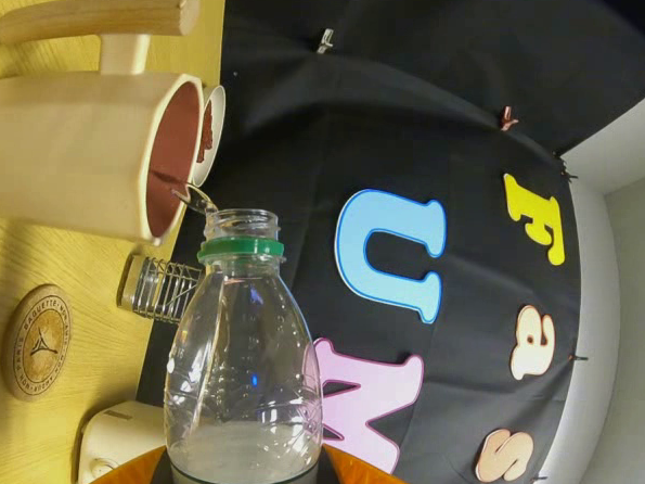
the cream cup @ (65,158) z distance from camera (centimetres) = 8.7
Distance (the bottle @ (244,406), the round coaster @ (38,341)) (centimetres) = 20.3
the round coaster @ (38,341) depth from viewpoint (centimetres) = 18.5
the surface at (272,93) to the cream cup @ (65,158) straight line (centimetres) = 99.1
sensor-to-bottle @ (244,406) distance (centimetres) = 9.3
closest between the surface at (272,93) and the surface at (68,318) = surface at (68,318)
